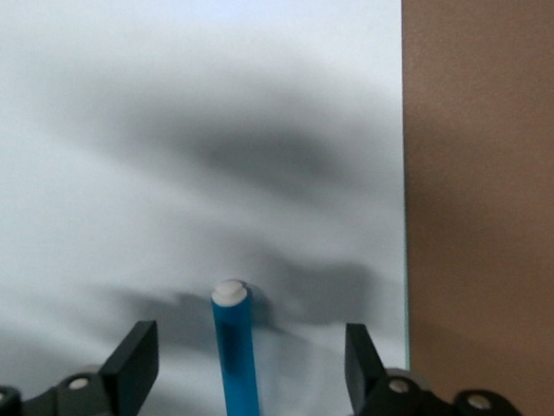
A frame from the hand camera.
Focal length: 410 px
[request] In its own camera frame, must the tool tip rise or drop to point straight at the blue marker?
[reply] down
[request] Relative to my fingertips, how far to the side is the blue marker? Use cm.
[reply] 0.9 cm left
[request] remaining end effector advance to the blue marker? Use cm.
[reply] 0.9 cm
